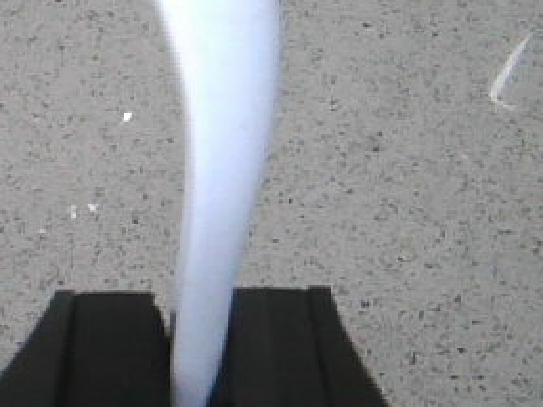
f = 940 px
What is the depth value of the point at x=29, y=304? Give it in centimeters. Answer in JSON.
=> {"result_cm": 35.5}
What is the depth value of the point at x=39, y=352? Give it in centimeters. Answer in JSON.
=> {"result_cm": 9.6}
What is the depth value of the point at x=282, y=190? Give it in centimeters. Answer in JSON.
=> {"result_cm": 39.3}
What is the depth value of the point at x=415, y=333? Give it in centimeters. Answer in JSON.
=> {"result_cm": 37.3}
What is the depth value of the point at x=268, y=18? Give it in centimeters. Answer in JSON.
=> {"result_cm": 9.5}
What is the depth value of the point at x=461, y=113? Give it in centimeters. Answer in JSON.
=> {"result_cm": 42.4}
